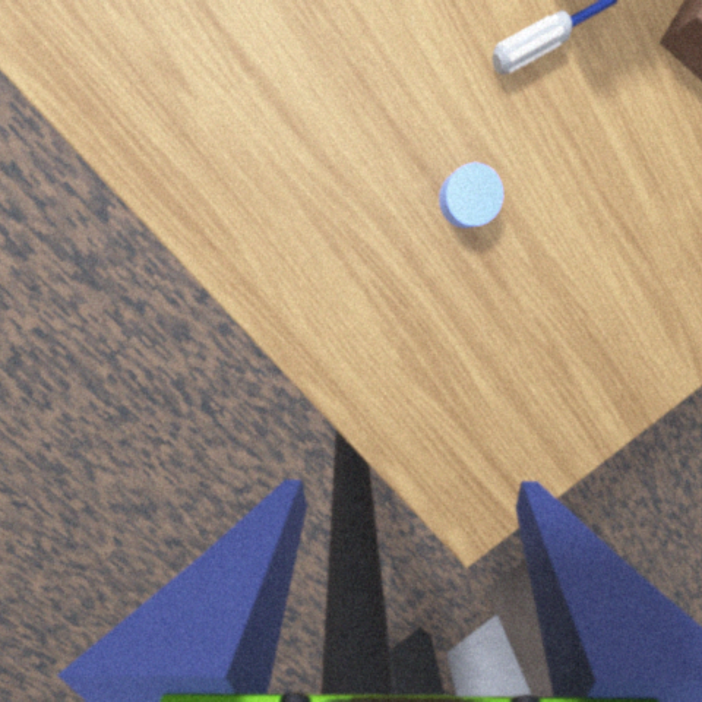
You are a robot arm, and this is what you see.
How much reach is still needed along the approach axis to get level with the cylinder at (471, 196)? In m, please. 0.220 metres
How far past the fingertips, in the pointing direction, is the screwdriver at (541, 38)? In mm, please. 264 millimetres
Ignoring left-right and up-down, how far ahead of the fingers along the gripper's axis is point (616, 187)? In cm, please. 26.6 centimetres
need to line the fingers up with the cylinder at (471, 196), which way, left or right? right
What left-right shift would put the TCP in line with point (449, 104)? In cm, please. right by 2.6 centimetres
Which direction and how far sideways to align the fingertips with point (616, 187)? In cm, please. right by 16.4 centimetres
